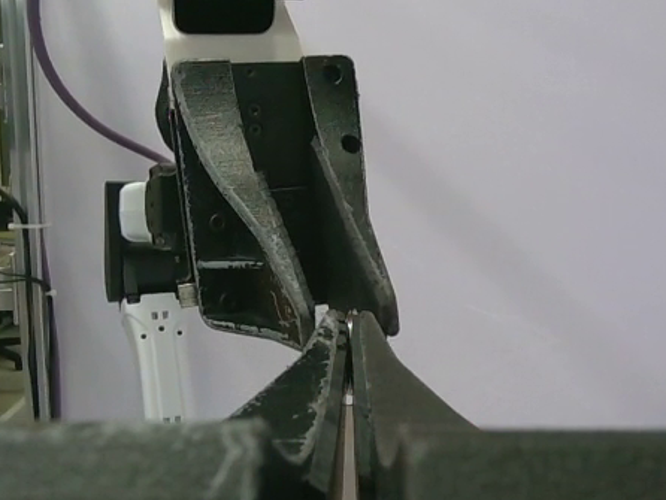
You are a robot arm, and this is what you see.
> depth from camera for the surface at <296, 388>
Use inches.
3.7 in
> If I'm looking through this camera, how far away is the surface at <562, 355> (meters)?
0.873 m
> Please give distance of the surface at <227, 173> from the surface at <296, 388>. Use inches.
4.8 in
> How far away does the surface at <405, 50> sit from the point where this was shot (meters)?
0.800 m
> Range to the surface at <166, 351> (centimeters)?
57.3 cm
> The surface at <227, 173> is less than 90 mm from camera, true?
no
